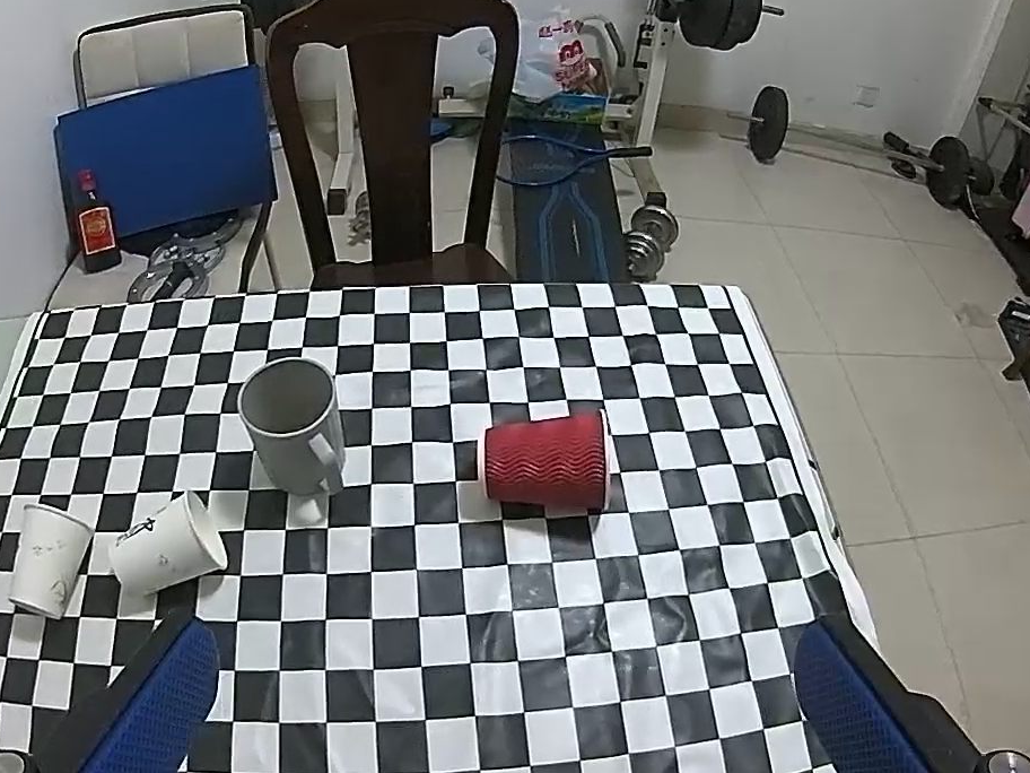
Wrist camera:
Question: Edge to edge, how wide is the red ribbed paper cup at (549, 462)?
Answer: ~0.111 metres

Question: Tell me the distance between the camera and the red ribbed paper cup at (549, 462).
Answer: ~0.567 metres

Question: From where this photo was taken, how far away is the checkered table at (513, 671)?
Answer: ~0.524 metres

